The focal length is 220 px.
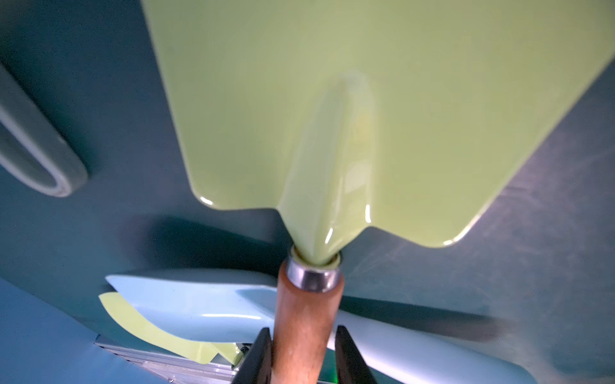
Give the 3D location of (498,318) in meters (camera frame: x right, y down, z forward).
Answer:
(0.090, 0.050, 0.099)

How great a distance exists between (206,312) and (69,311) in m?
0.246

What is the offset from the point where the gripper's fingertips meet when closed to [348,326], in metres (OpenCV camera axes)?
(0.022, 0.007, 0.012)

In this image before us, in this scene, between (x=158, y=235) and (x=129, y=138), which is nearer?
(x=129, y=138)

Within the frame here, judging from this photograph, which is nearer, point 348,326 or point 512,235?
point 512,235

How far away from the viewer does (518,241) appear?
6.5cm

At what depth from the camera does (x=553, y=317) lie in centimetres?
9.2

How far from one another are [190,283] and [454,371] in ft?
0.411

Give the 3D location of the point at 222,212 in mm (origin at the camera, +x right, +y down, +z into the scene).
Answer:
(-29, 3, 77)

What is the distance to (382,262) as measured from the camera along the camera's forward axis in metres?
0.083

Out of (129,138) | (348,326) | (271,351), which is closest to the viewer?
(129,138)

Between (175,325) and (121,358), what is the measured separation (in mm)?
296

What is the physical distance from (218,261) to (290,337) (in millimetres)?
48

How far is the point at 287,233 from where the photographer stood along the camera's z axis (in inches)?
3.15

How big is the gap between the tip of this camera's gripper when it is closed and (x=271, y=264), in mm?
29

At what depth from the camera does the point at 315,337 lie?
0.247 feet

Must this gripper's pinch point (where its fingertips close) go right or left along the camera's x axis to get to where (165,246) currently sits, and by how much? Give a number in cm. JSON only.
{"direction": "left", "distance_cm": 6.4}

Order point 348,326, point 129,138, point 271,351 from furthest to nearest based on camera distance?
point 348,326
point 271,351
point 129,138

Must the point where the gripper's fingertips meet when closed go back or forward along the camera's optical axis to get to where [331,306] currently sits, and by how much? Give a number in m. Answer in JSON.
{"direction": "back", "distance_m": 0.023}

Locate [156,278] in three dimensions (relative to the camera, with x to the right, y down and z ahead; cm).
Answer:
(-6.4, 3.1, 9.4)

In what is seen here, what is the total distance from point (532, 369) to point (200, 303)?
20.2 cm

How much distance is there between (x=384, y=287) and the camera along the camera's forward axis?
9.6 centimetres

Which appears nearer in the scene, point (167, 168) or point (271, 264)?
point (167, 168)

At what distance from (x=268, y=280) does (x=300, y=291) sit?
29mm

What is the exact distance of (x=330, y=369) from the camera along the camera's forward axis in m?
0.068

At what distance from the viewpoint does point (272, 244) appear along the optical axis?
0.086 m

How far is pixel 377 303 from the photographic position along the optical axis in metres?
0.108
